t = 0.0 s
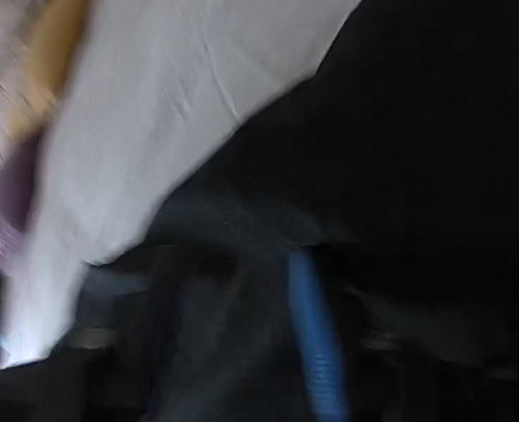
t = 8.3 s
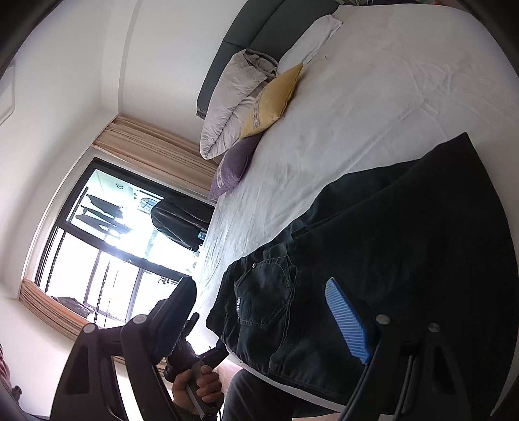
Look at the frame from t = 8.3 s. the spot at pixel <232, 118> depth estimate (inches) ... 55.1
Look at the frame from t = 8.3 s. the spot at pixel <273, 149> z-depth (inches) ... 28.3
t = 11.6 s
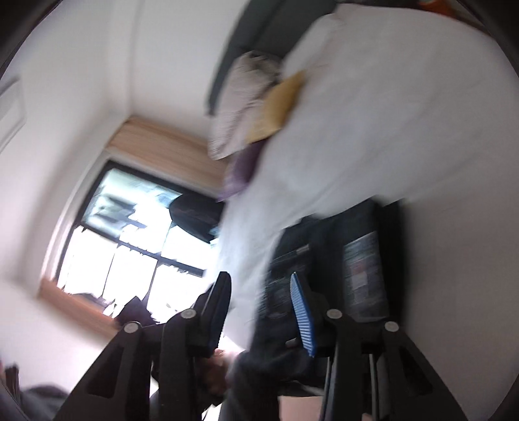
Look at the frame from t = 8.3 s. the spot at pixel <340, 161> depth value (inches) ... 12.5
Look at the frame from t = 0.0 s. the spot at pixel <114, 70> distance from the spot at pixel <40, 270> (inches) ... 15.7
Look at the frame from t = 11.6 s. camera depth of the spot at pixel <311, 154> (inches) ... 19.0
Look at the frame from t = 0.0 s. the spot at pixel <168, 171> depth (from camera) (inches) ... 11.5
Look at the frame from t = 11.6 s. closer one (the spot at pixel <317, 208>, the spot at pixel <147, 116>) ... spot at pixel <317, 208>
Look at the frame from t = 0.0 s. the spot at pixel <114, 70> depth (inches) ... 19.6
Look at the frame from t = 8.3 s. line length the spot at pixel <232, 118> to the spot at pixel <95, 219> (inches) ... 89.8
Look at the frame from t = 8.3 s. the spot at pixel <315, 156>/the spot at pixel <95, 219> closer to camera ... spot at pixel <315, 156>
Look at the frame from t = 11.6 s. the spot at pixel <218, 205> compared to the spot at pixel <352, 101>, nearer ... spot at pixel <352, 101>
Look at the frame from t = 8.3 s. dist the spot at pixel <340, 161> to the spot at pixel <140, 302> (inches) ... 128.3
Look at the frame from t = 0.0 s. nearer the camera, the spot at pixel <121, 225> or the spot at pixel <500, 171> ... spot at pixel <500, 171>
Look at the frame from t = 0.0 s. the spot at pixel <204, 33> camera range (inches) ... 11.2
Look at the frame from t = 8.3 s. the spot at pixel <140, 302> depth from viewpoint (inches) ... 100.4
